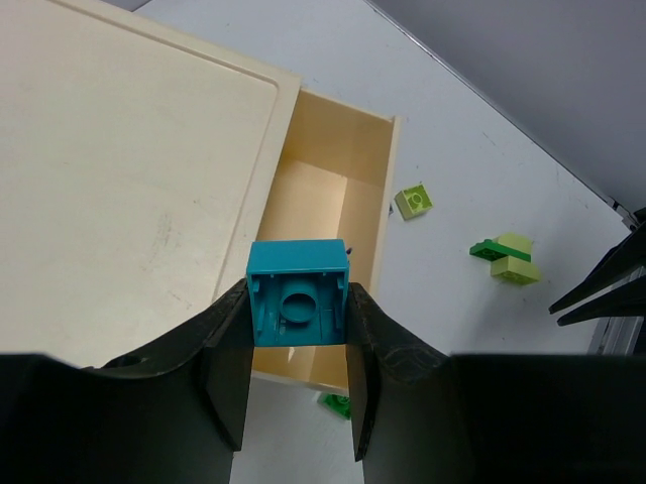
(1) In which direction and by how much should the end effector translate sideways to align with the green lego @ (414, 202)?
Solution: right: 12 cm
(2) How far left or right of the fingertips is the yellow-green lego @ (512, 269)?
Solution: right: 24 cm
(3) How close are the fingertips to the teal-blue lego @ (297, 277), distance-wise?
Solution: about 2 cm
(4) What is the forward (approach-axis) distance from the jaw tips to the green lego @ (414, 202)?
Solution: about 25 cm
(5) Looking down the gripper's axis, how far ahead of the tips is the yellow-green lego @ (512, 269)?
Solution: about 19 cm
